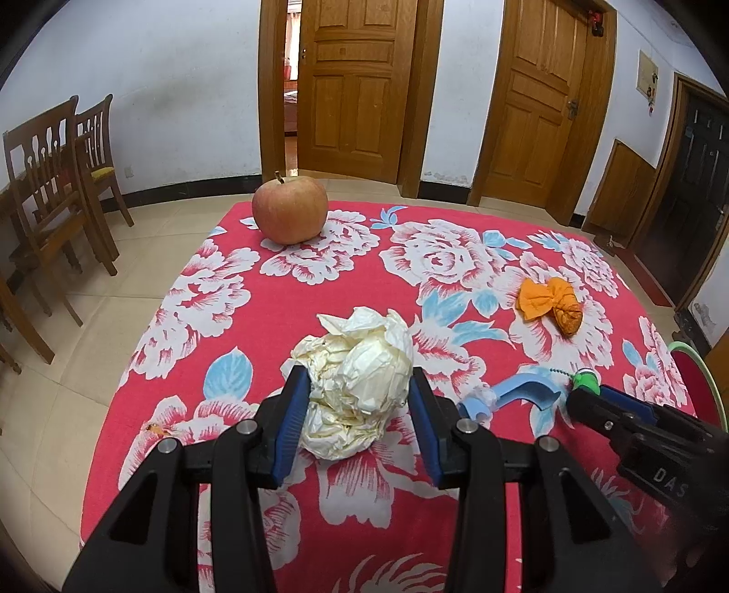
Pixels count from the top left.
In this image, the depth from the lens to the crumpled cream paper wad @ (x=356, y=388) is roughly 10.0 centimetres.
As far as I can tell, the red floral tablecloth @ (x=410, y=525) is 10.0 centimetres from the camera.
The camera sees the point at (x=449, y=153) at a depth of 148.2 centimetres.
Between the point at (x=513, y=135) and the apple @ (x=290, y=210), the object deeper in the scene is the point at (x=513, y=135).
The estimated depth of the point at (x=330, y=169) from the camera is 189.7 centimetres.
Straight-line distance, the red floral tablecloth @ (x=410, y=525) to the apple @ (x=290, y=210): 23.5 centimetres.
